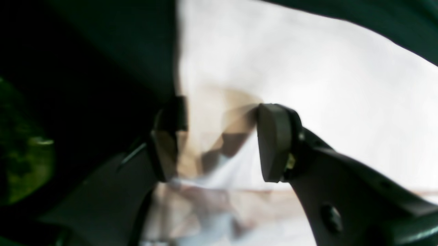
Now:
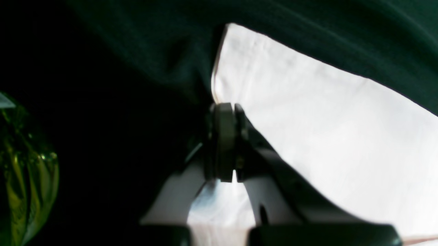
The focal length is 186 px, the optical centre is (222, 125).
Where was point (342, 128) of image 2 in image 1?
[321, 87]
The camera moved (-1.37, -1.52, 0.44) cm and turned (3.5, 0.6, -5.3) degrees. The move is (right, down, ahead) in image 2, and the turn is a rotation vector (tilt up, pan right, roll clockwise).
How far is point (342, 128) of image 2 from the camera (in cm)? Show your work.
Same point in image 1: (321, 87)
Lens distortion: small
Without the rotation = (321, 87) rotated by (-3.5, -0.6, 5.3) degrees = (320, 108)
Disparity in x = 320 − 342 = -22 px
Pixels from centre = 320 − 222 = 98 px
Depth = (focal length × move right − pixels from centre × move ahead) / disparity = (186 × (-1.37) − 98 × 0.44) / (-22) = (-254.82 − 43.12) / (-22) = -297.94 / (-22) = 13.5 cm
